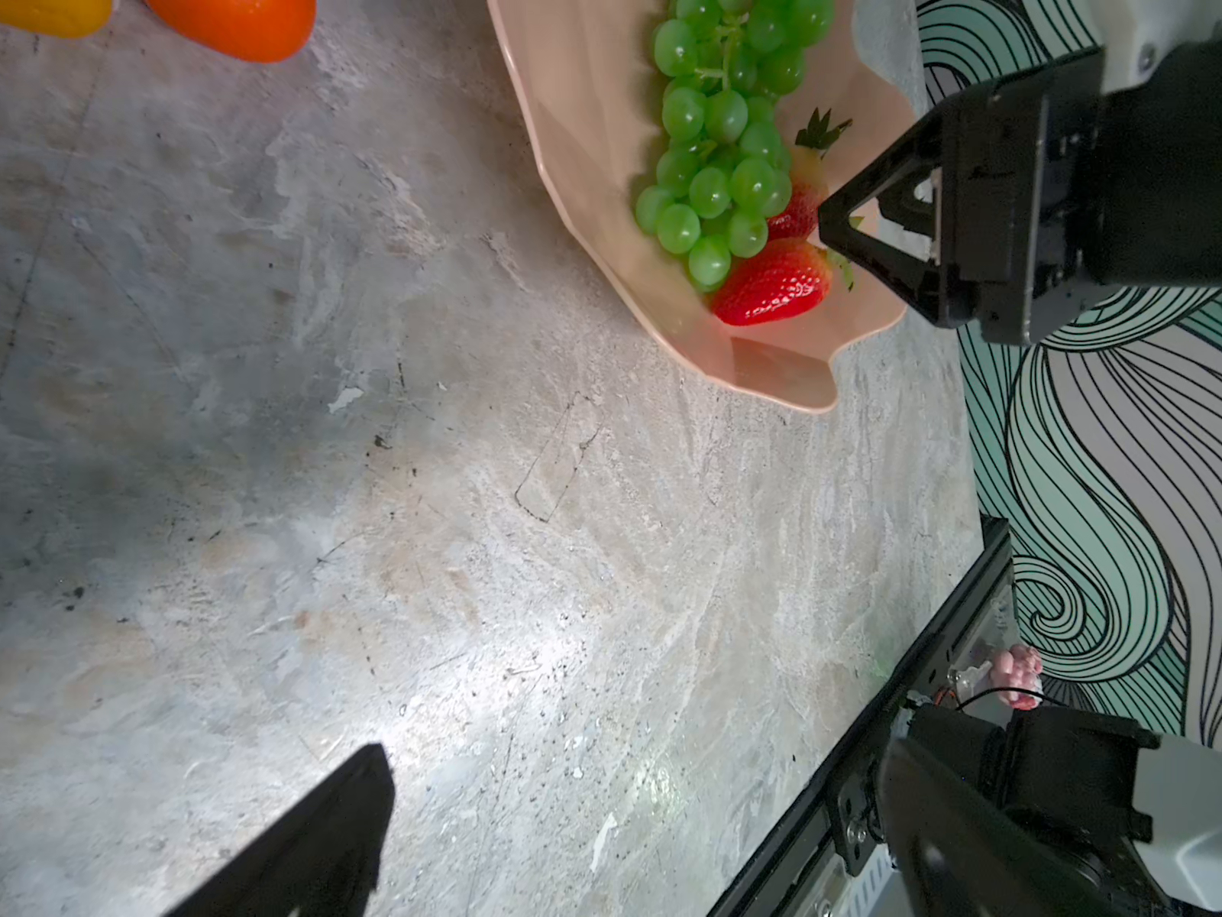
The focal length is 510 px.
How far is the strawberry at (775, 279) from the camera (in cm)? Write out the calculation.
True span ~ 3.0 cm
Endpoints: (761, 252), (795, 314)
Apparent span = sqrt((795 - 761)**2 + (314 - 252)**2) = 71 px
Depth = focal length * true span / apparent span = 510 * 3.0 / 71 = 21.5 cm
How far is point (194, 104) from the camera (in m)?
0.145
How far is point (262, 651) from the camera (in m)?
0.154
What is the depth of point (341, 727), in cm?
16.6
